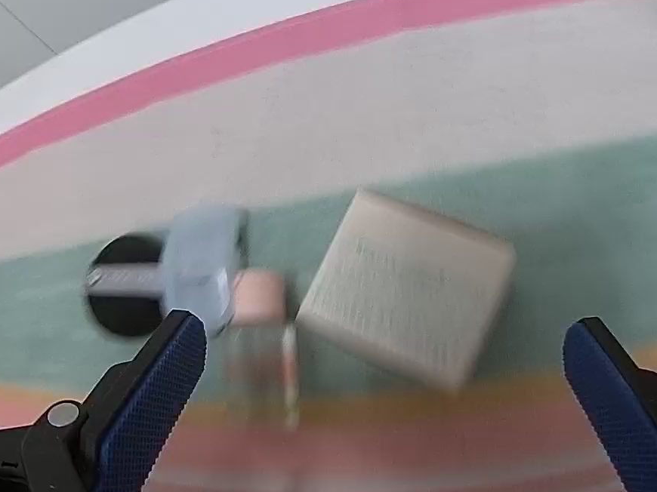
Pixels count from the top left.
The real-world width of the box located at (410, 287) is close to 2 inches.
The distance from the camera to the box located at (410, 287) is 5 inches.
